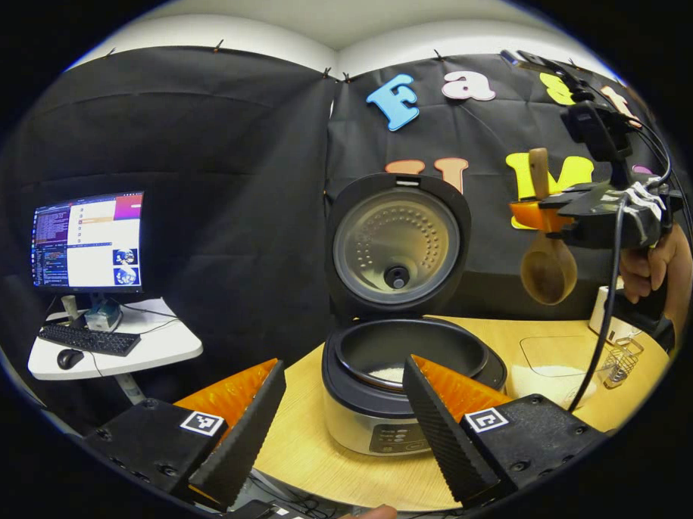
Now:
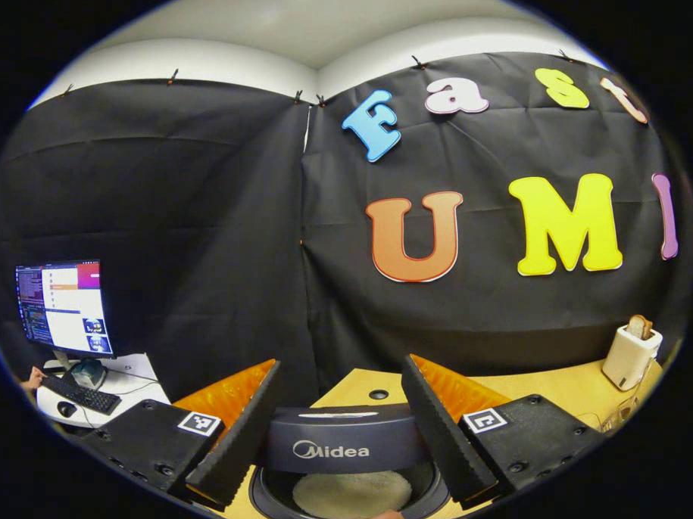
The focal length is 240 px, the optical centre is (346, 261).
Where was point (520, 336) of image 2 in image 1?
[512, 279]
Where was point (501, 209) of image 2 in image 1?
[499, 175]
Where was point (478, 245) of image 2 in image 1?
[478, 201]
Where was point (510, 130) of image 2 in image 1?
[511, 117]
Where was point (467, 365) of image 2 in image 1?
[469, 305]
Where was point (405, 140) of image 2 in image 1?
[422, 116]
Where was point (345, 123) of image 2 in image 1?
[369, 98]
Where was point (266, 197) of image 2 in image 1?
[296, 153]
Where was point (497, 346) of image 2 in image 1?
[493, 287]
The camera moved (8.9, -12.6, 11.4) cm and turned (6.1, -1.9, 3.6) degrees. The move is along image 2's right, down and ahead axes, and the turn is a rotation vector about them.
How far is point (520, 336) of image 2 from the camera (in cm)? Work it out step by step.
Same point in image 1: (512, 279)
Lens distortion: too large to triangulate
Depth by eye ≈ 48.2 cm
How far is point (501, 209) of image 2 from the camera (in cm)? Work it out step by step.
Same point in image 1: (499, 175)
Lens distortion: too large to triangulate
Depth by eye ≈ 51.2 cm
